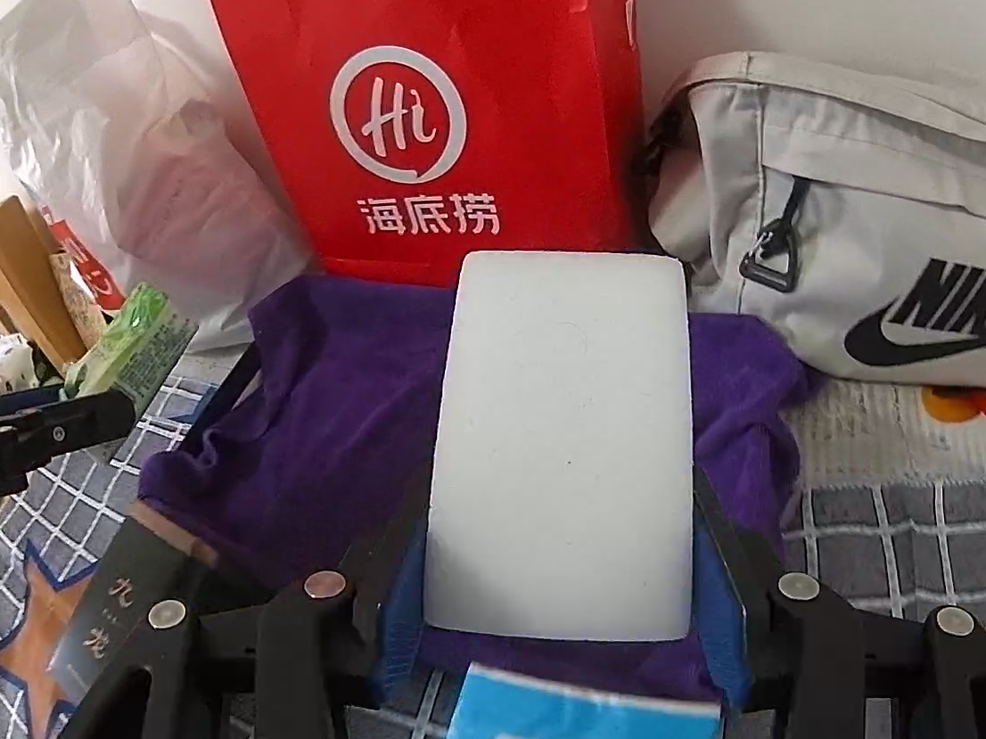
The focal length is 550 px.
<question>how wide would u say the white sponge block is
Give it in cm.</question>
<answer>Around 5.1 cm</answer>
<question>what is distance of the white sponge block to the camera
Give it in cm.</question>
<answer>Around 9.9 cm</answer>
